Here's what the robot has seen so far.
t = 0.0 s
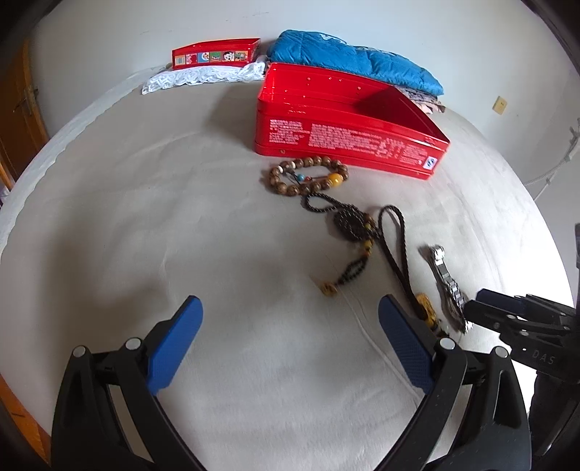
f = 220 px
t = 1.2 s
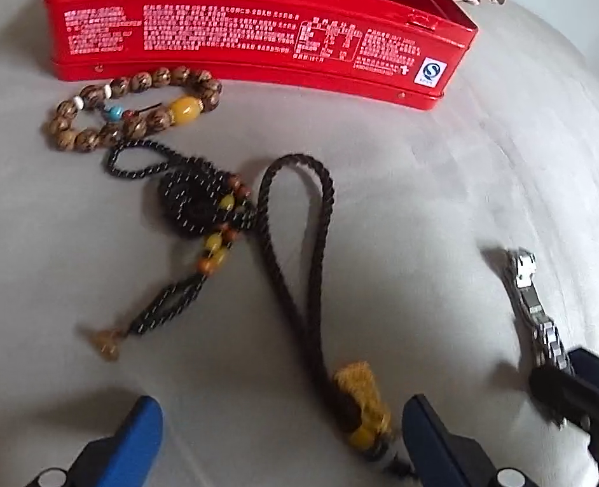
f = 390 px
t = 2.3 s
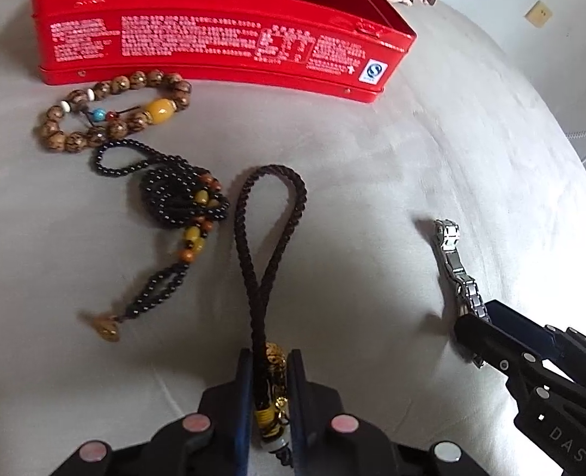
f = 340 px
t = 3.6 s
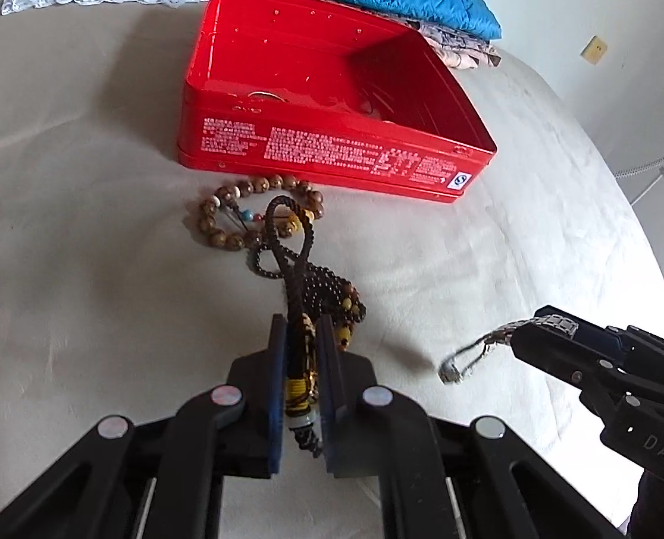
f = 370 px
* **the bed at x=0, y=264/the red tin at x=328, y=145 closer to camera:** the bed
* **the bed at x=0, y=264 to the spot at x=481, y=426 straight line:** 24.8 cm
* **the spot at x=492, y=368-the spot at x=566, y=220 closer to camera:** the spot at x=492, y=368
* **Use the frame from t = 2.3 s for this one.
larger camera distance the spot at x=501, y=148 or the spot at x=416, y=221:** the spot at x=501, y=148
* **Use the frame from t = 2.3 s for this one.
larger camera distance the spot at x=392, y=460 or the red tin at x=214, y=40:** the red tin at x=214, y=40
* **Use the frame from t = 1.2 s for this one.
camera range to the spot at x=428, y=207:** 19.2 cm
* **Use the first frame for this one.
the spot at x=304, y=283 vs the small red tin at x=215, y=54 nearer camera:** the spot at x=304, y=283
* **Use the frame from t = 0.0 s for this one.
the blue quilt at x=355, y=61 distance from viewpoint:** 39.8 cm
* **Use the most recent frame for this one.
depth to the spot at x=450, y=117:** 33.2 cm
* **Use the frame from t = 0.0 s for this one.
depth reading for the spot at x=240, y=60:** 42.8 cm
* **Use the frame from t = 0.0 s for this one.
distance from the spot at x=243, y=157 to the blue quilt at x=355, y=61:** 42.9 cm
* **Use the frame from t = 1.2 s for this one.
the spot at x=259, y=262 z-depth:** 15.0 cm
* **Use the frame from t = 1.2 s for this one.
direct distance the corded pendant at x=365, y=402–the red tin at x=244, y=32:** 18.8 cm
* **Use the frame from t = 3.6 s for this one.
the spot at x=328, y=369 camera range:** 9.2 cm
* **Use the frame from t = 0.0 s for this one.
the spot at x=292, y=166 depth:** 22.9 cm
